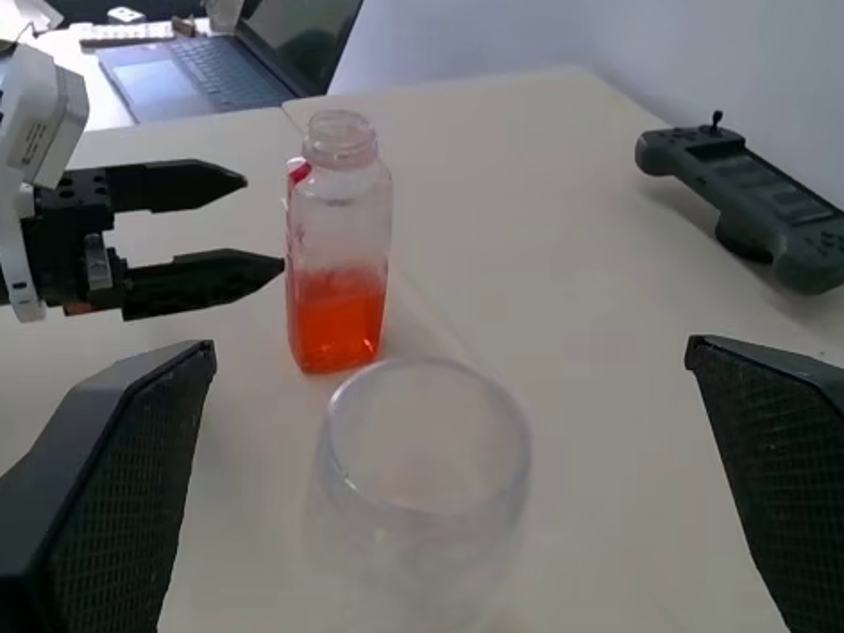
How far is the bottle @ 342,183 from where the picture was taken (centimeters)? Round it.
Approx. 36 cm
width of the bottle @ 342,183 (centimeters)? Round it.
Approx. 6 cm
